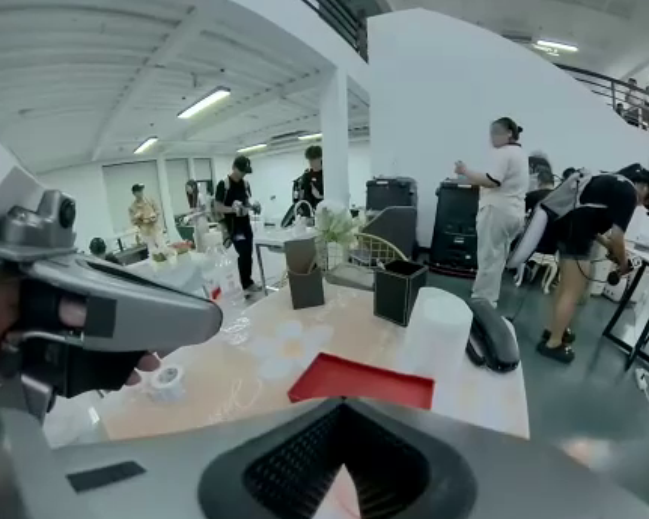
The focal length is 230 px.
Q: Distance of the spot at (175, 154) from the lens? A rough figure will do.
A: 15 feet
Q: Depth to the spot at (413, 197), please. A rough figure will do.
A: 8 feet
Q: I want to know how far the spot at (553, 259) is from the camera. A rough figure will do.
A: 6 feet
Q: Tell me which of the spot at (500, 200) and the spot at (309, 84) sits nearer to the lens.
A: the spot at (500, 200)
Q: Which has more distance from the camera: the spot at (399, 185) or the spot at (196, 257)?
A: the spot at (399, 185)
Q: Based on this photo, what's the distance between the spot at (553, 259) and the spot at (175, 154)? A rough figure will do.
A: 22 feet
